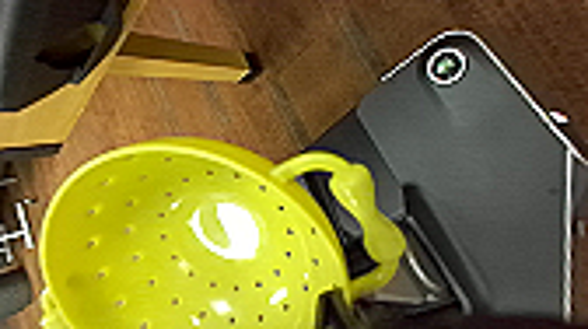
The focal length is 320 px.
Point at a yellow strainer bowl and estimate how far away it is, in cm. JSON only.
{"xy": [190, 243], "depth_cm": 16.4}
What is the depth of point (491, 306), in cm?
47.1
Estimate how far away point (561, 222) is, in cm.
42.0
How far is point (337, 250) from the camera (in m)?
0.142
